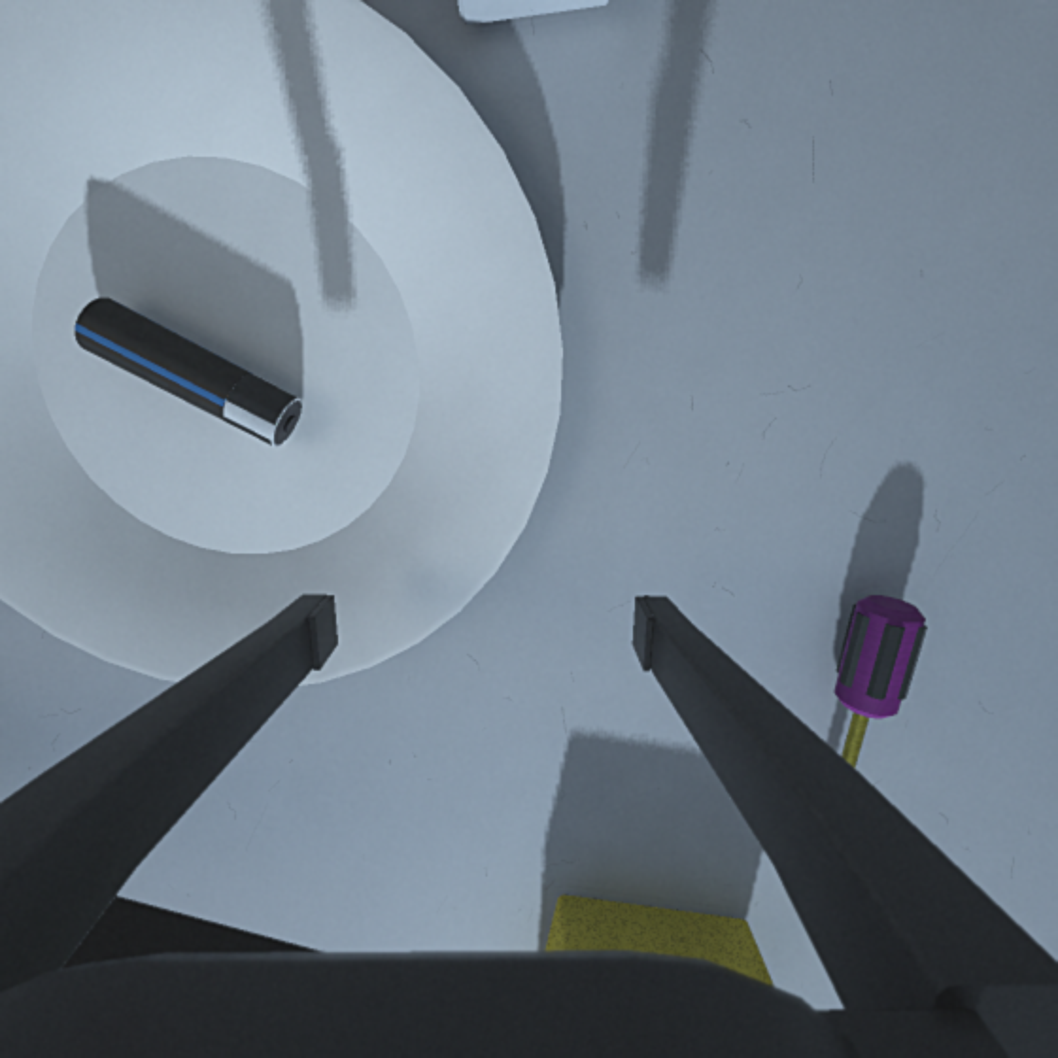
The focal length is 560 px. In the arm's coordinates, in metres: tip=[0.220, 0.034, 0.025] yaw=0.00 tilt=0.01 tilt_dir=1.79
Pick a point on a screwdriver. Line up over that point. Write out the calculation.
Screwdriver: at (877, 664)
Spot straight below the gripper: (493, 570)
Error right in the picture ≈ 0.140 m
Error up in the picture ≈ -0.028 m
Picture right, in the arm's axes = (cos(yaw), sin(yaw)) = (cos(0.00), sin(0.00)) = (1.000, 0.000)
Picture up, in the arm's axes = (-sin(yaw), cos(yaw)) = (0.000, 1.000)
Move = error right · picture right + error up · picture up = 0.140 · (1.000, 0.000) + (-0.028) · (0.000, 1.000) = (0.140, -0.028) m
Target = tip + move = (0.220, 0.034) + (0.140, -0.028) = (0.360, 0.006) m
Distance to move = √(0.140² + (-0.028)²) = 0.143 m
Lined up before the move (within 0.02 m)? 0.143 ≥ 0.02, so no
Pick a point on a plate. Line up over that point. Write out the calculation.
Plate: at (288, 269)
Spot straight below the gripper: (493, 570)
Error right in the picture ≈ -0.066 m
Error up in the picture ≈ 0.105 m
Picture right, in the arm's axes = (cos(yaw), sin(yaw)) = (cos(0.00), sin(0.00)) = (1.000, 0.000)
Picture up, in the arm's axes = (-sin(yaw), cos(yaw)) = (0.000, 1.000)
Move = error right · picture right + error up · picture up = -0.066 · (1.000, 0.000) + 0.105 · (0.000, 1.000) = (-0.066, 0.105) m
Target = tip + move = (0.220, 0.034) + (-0.066, 0.105) = (0.154, 0.139) m
Distance to move = √((-0.066)² + 0.105²) = 0.124 m
Lined up before the move (within 0.02 m)? 0.124 ≥ 0.02, so no
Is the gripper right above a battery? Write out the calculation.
Battery: at (187, 371)
Spot straight below the gripper: (493, 570)
Error right in the picture ≈ -0.093 m
Error up in the picture ≈ 0.072 m
Picture right, in the arm's axes = (cos(yaw), sin(yaw)) = (cos(0.00), sin(0.00)) = (1.000, 0.000)
Picture up, in the arm's axes = (-sin(yaw), cos(yaw)) = (0.000, 1.000)
Move = error right · picture right + error up · picture up = -0.093 · (1.000, 0.000) + 0.072 · (0.000, 1.000) = (-0.093, 0.072) m
Target = tip + move = (0.220, 0.034) + (-0.093, 0.072) = (0.127, 0.106) m
Distance to move = √((-0.093)² + 0.072²) = 0.118 m
Lined up (within 0.02 m)? 0.118 ≥ 0.02, so no
